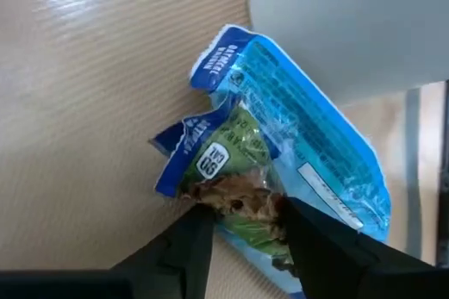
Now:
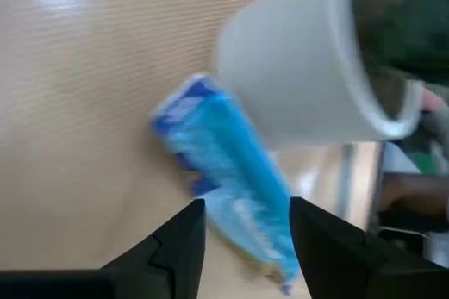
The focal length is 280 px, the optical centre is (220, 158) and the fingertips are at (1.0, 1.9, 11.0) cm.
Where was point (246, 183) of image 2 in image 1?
[309, 141]
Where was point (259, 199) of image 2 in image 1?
[329, 157]
